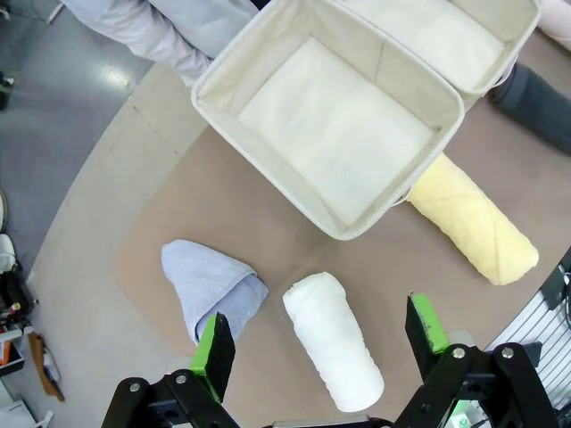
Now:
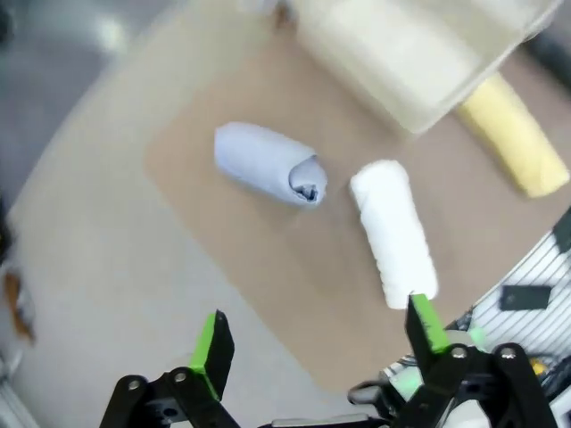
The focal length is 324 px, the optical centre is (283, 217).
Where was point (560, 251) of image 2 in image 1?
[549, 308]
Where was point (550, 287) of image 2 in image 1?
[542, 343]
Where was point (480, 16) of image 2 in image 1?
[415, 88]
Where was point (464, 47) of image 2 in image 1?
[409, 119]
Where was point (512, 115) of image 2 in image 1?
[461, 203]
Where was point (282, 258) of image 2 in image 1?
[240, 360]
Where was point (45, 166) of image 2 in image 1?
[55, 236]
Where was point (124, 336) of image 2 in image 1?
hidden
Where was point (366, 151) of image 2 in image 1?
[305, 258]
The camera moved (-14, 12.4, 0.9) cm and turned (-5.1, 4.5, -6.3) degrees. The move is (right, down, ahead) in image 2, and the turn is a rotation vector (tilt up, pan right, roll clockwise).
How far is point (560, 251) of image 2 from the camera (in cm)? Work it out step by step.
Same point in image 1: (549, 308)
Lens distortion: too large to triangulate
Estimated depth: about 55.1 cm
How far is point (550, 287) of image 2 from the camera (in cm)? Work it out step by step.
Same point in image 1: (542, 343)
Lens distortion: too large to triangulate
Estimated depth: about 56.0 cm
